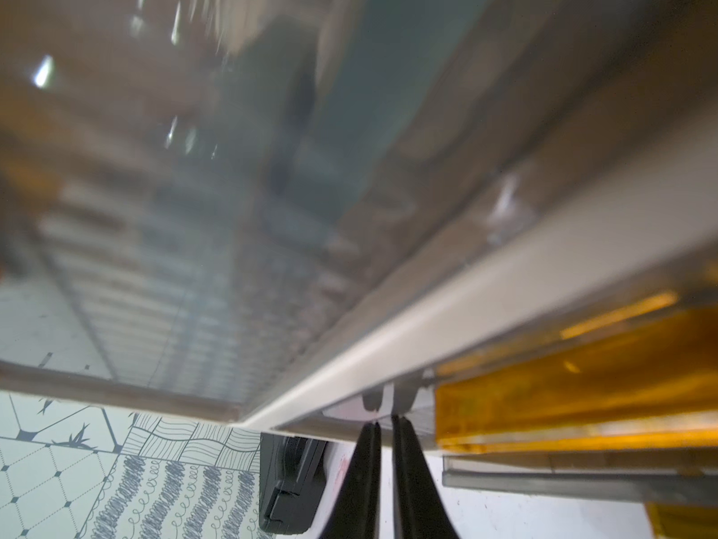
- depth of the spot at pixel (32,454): 17.7 in.
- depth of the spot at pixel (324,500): 2.6 in.
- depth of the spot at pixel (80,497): 17.8 in.
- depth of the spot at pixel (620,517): 5.0 in.
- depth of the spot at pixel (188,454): 20.5 in.
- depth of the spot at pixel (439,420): 3.7 in.
